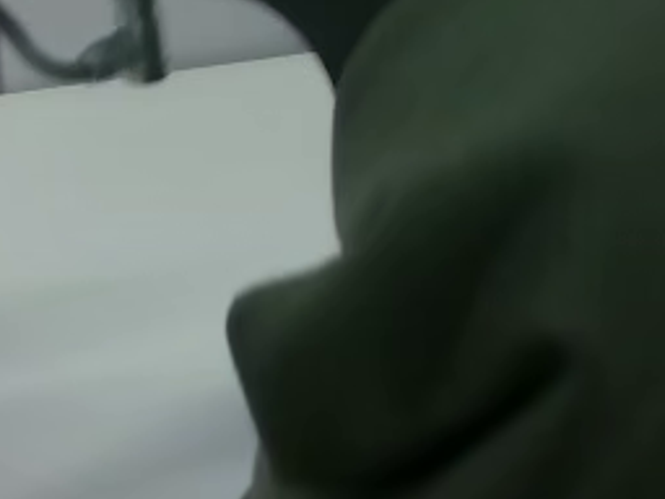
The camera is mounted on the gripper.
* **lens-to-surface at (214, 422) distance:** 18.4 in
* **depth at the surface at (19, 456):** 17.7 in
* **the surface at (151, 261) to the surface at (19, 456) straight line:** 5.9 in
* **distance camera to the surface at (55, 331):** 20.8 in
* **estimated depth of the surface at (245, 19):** 34.0 in
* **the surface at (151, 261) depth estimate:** 23.2 in
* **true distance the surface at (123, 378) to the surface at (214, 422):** 1.7 in
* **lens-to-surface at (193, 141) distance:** 28.6 in
